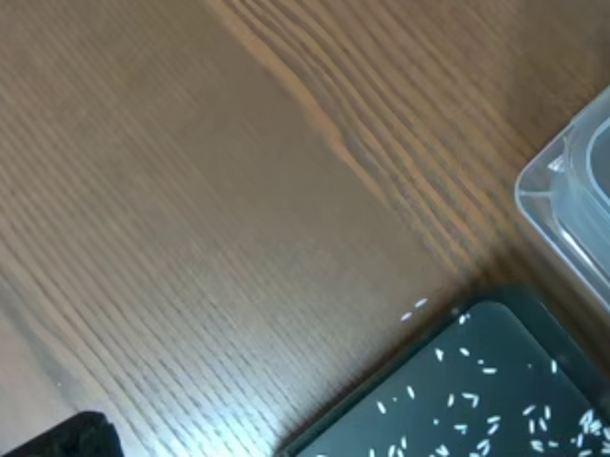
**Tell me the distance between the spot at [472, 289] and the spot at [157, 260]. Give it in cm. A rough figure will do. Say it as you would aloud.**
seventeen centimetres

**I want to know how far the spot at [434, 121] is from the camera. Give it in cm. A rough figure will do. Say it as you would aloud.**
thirty-five centimetres

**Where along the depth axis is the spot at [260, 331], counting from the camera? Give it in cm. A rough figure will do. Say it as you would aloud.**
thirty-six centimetres

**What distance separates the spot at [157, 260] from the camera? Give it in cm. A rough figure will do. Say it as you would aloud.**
thirty-seven centimetres

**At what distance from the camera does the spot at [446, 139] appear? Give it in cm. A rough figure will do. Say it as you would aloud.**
thirty-five centimetres

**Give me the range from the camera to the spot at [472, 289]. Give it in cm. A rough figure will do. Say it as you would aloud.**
thirty-four centimetres

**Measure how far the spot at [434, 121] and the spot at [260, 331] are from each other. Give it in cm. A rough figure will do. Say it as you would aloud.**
fifteen centimetres

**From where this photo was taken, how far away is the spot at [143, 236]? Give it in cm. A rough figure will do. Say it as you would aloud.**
thirty-seven centimetres

